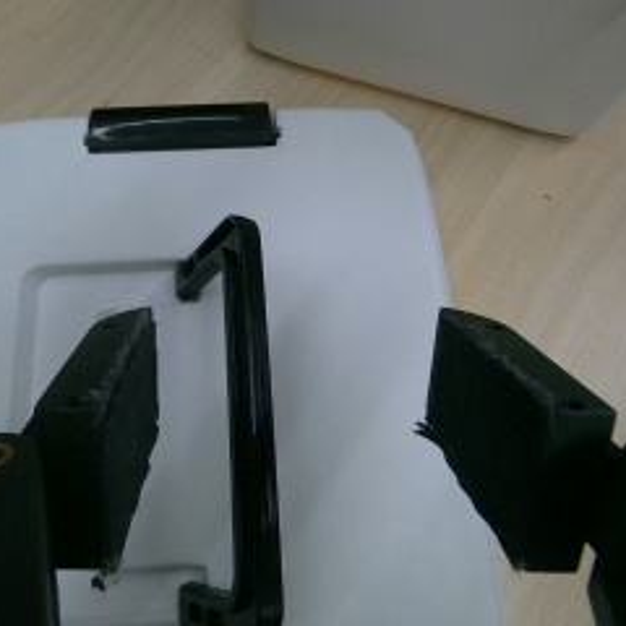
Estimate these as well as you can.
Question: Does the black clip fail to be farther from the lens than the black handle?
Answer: No.

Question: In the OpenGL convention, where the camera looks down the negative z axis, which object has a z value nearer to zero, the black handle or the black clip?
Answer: The black handle.

